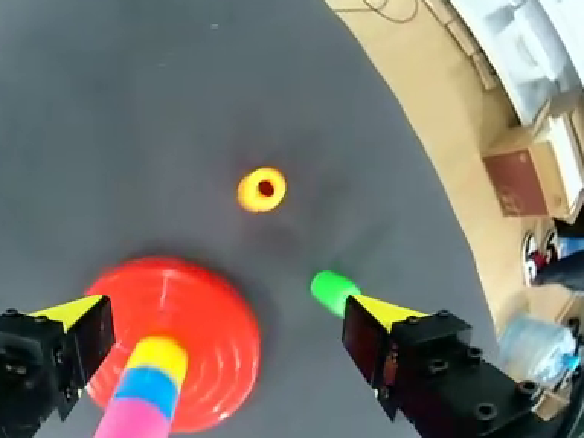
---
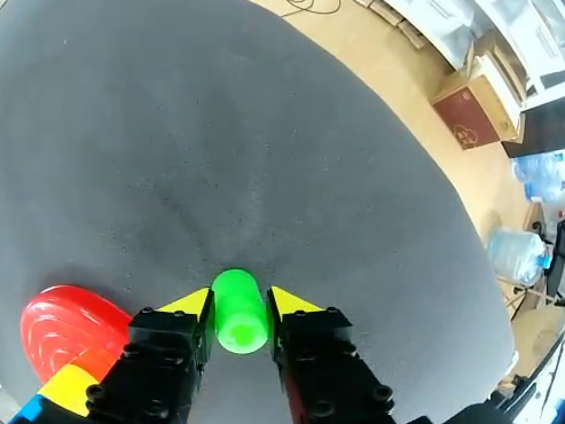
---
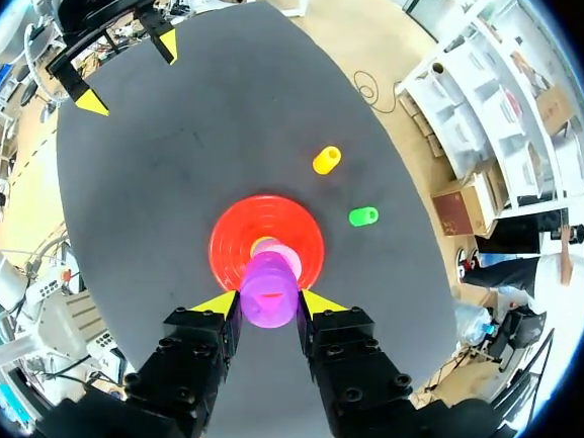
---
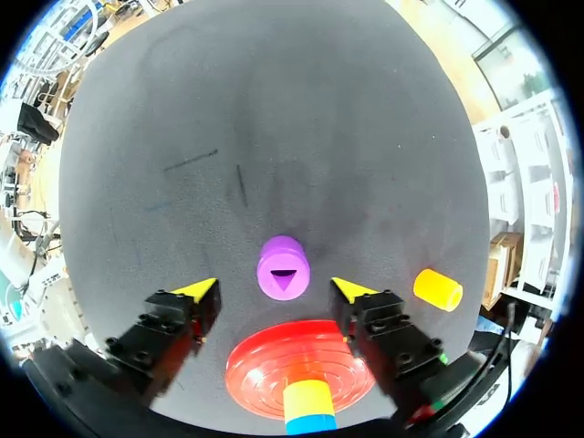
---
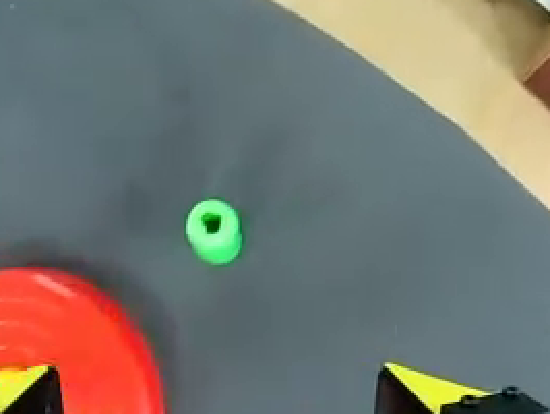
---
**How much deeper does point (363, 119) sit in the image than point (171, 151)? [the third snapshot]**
It's 6.4 cm deeper.

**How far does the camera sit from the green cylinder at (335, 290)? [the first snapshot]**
Close to 25.0 cm.

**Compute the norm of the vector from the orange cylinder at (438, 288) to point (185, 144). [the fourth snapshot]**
Best guess: 27.1 cm.

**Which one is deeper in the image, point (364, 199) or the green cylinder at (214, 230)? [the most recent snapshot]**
Point (364, 199), by depth.

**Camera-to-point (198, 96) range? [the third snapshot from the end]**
Close to 32.2 cm.

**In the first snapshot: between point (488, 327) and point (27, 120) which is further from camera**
Point (488, 327) sits farther back.

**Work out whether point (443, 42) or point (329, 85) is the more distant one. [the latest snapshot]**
That would be point (443, 42).

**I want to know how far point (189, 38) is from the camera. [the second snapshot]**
13.3 cm from the camera.

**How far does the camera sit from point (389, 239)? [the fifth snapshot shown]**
Around 26.6 cm.

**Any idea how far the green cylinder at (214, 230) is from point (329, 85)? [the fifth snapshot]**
Around 13.5 cm, point to point.

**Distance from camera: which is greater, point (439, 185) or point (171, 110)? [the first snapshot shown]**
Point (439, 185), I'd say.

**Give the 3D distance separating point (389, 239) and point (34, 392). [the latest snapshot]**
Straight line: 22.3 cm.

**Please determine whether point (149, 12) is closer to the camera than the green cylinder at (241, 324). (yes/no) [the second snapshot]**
No.

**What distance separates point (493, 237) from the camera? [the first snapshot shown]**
Point (493, 237) sits about 125.6 cm away.

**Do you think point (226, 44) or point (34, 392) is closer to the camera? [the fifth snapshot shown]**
Point (34, 392) is in front.

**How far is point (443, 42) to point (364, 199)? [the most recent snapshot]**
About 111.6 cm, straight-line.

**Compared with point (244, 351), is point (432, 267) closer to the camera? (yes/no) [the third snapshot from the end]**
No.

